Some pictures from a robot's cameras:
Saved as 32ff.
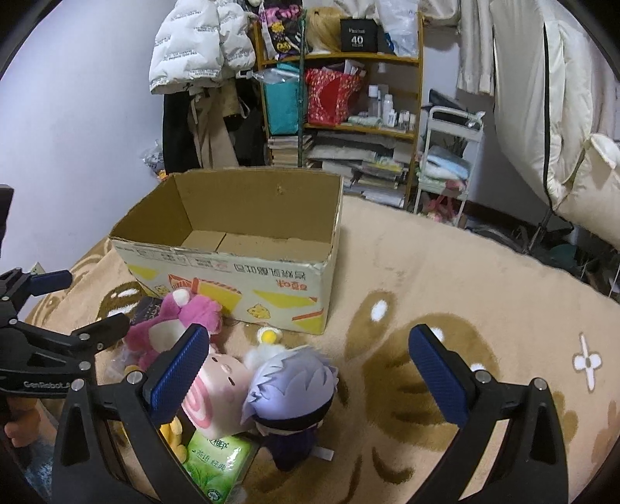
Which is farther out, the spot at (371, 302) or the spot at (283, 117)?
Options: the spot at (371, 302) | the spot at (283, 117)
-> the spot at (283, 117)
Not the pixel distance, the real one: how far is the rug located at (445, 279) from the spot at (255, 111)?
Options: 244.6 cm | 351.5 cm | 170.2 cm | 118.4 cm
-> 118.4 cm
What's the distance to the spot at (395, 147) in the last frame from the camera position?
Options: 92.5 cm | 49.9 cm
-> 92.5 cm
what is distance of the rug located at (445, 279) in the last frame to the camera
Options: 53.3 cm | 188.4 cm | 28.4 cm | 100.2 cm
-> 28.4 cm
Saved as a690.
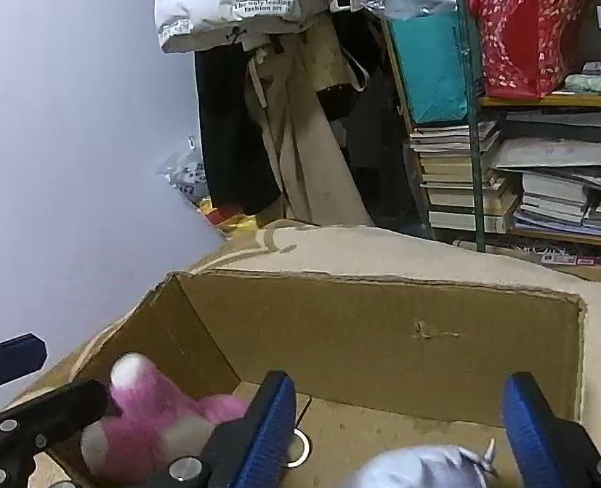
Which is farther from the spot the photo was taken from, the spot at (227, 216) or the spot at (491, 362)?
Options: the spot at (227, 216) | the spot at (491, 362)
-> the spot at (227, 216)
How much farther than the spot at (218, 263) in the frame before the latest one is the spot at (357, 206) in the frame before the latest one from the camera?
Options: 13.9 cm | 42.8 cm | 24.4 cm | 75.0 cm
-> 24.4 cm
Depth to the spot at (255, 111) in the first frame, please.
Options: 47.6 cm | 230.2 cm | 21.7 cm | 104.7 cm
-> 104.7 cm
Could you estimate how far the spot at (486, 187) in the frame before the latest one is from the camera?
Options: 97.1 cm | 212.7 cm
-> 97.1 cm
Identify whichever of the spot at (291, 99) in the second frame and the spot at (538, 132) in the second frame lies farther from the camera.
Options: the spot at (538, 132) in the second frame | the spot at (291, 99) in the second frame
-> the spot at (291, 99) in the second frame
